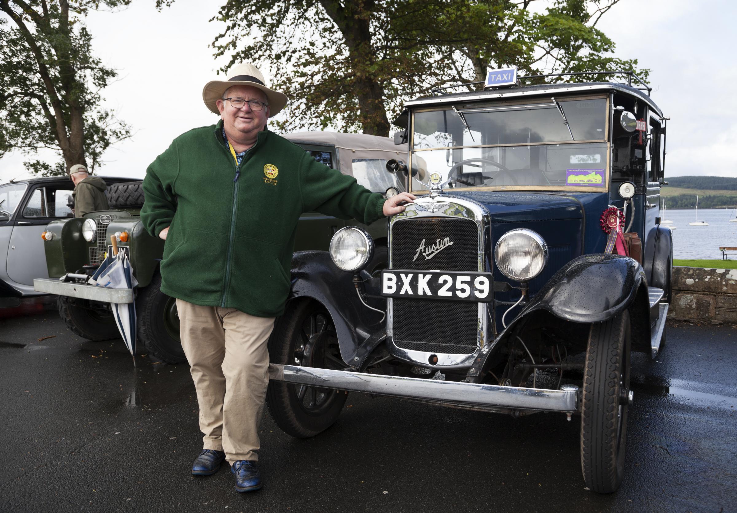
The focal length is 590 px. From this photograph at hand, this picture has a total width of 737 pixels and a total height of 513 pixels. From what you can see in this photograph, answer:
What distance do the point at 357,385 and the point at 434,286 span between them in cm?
65

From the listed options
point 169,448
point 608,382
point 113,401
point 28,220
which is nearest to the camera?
point 608,382

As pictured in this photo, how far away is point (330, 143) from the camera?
6.23 meters

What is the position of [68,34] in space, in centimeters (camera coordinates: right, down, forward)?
(-571, -422, 1117)

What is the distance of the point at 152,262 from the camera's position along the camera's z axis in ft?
16.6

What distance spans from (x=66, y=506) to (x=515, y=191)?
3.04 metres

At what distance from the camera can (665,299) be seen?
16.6ft

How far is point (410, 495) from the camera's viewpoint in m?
2.68

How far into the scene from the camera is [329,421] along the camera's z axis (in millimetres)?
3449

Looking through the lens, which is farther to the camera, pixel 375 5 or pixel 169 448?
pixel 375 5

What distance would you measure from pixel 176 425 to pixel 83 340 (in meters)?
3.04

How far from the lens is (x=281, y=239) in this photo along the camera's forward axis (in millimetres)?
2824

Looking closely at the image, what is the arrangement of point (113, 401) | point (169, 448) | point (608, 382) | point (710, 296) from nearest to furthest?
point (608, 382)
point (169, 448)
point (113, 401)
point (710, 296)

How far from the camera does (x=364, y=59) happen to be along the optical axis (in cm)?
1198

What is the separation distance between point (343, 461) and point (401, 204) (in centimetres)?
136

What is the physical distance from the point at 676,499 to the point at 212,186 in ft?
8.22

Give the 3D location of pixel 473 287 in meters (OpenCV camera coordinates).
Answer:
(0.51, 0.15, 2.86)

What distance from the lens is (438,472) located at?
2910 millimetres

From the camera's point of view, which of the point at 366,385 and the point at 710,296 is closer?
the point at 366,385

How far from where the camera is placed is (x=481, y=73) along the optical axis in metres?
15.3

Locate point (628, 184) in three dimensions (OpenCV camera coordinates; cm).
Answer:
(168, -47, 379)

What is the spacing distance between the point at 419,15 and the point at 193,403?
38.4 ft

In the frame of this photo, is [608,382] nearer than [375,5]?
Yes
